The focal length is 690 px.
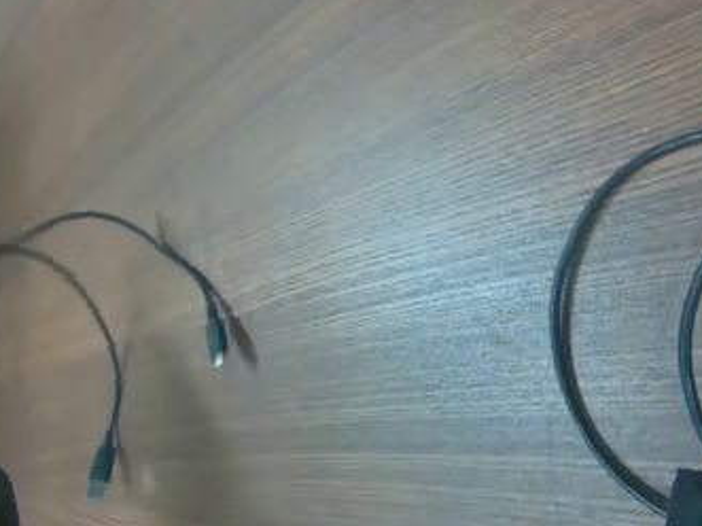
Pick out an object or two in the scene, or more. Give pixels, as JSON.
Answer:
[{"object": "separate cable", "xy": [104, 329]}]

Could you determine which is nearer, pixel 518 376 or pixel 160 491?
pixel 518 376

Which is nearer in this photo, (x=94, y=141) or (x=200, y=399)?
(x=200, y=399)

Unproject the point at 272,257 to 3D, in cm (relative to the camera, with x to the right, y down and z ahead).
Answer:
(-4.2, -0.3, 37.3)

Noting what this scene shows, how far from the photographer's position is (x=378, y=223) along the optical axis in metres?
0.31

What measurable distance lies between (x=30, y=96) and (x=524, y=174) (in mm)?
627

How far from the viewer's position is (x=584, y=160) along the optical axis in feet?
0.77

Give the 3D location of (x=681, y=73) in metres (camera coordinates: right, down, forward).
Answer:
(0.103, -0.059, 0.211)

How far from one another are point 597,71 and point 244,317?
0.768 ft

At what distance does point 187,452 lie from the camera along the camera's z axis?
0.43 m

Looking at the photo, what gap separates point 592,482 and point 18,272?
0.66 meters

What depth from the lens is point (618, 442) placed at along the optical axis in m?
0.22

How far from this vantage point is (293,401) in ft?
1.16

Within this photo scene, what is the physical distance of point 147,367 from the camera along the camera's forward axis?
483 millimetres

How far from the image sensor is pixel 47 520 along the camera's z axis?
0.62 m

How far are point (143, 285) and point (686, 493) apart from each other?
44.2 centimetres

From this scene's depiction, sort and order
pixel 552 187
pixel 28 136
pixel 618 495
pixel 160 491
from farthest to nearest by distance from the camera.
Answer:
pixel 28 136 > pixel 160 491 > pixel 552 187 > pixel 618 495

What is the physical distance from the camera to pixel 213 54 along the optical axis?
43.1 centimetres
